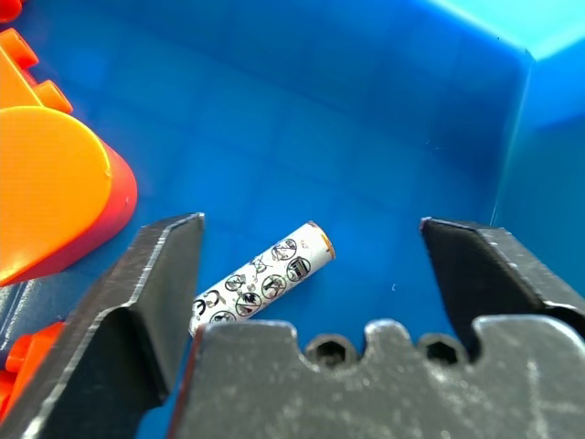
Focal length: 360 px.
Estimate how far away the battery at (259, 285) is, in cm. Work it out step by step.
Physical size ≈ 1.6 cm
Edges: (245, 264), (271, 303)
Apparent size = √((271 - 245)² + (303 - 264)²) = 47 px
Distance = focal length · physical size / apparent size = 360 · 1.6 / 47 = 12.3 cm
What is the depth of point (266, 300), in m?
0.126
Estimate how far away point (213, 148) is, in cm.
13.5
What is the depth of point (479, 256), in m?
0.074
